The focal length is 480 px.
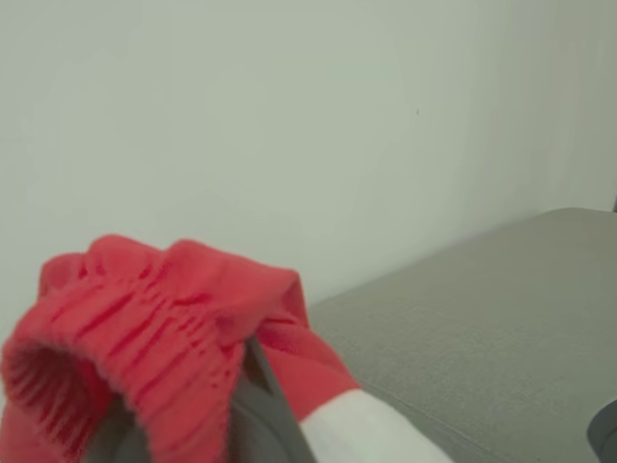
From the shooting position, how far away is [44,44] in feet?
1.317

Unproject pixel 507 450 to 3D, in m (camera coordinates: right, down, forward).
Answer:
(0.182, 0.204, 0.478)

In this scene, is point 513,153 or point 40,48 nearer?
point 40,48

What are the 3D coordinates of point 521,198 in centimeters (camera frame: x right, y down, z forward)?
(50.3, -7.9, 128.7)

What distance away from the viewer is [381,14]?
730 mm

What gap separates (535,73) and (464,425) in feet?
2.951

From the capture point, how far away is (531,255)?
0.897 metres

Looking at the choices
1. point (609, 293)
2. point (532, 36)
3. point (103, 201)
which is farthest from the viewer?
point (532, 36)

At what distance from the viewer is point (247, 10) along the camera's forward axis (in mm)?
558

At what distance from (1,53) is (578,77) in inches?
53.26

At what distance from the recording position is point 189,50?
516 millimetres

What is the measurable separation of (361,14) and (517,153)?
25.58 inches

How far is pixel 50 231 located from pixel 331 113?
42.3cm

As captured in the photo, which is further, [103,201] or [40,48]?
[103,201]

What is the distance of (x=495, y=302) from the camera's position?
70.5 centimetres

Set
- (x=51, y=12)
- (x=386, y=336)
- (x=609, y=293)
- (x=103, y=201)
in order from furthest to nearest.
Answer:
(x=609, y=293), (x=386, y=336), (x=103, y=201), (x=51, y=12)

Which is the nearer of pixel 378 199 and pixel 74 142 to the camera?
pixel 74 142

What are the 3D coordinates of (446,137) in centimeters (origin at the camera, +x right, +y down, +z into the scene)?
(24.6, -17.1, 95.5)

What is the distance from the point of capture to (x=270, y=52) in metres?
0.600

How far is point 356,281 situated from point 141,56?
0.542 metres

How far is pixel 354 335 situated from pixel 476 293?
21.0 centimetres

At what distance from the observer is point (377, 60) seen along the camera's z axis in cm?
75.1

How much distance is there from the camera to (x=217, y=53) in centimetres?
54.3
